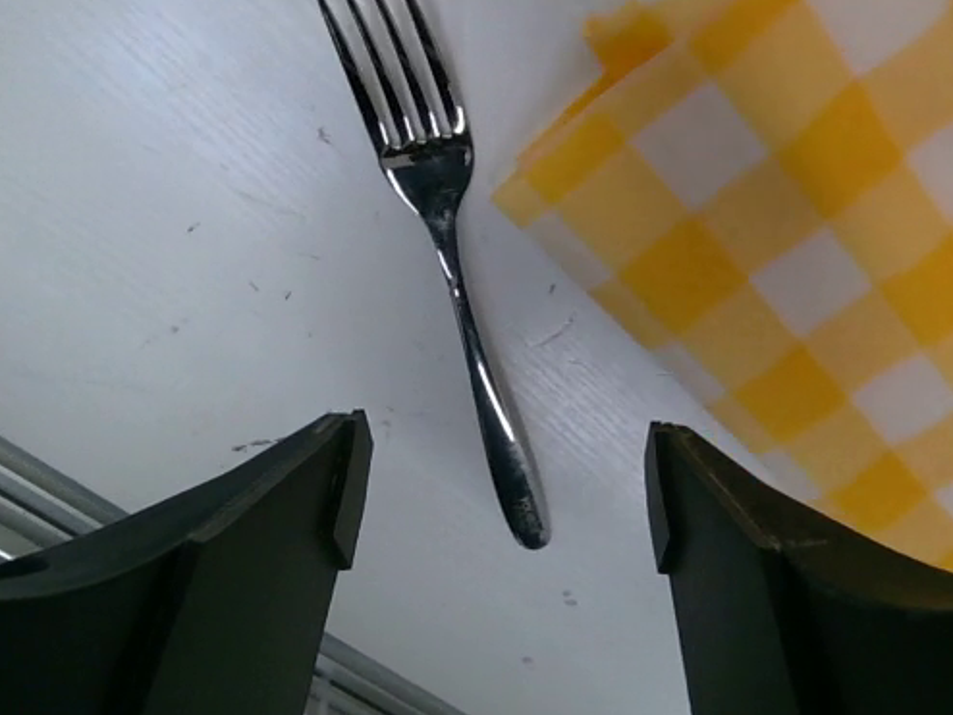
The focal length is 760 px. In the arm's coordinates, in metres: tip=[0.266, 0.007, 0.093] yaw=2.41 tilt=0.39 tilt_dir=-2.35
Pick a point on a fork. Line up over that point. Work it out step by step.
Fork: pixel (440, 230)
Spot straight below the gripper: (507, 275)
Offset right in the picture ≈ -0.018 m
Offset up in the picture ≈ 0.014 m
Picture right, in the arm's axes = (cos(yaw), sin(yaw)) = (cos(2.41), sin(2.41)) = (-0.744, 0.668)
Picture up, in the arm's axes = (-sin(yaw), cos(yaw)) = (-0.668, -0.744)
Move = offset right * picture right + offset up * picture up = -0.018 * (-0.744, 0.668) + 0.014 * (-0.668, -0.744) = (0.004, -0.022) m
New position = tip + move = (0.266, 0.007) + (0.004, -0.022) = (0.270, -0.015) m
Distance to move = sqrt(0.004^2 + (-0.022)^2) = 0.022 m
Lined up already (within 0.02 m)? 0.022 >= 0.02, so no
